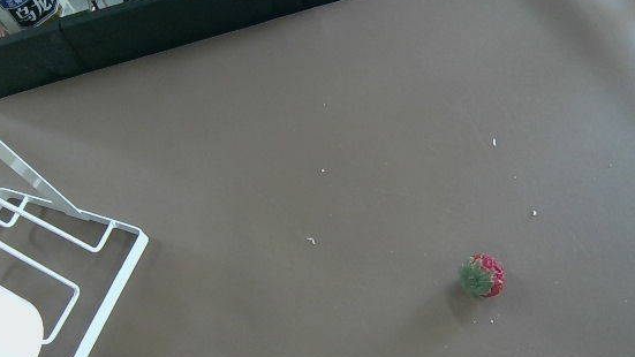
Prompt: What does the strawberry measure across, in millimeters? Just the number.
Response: 30

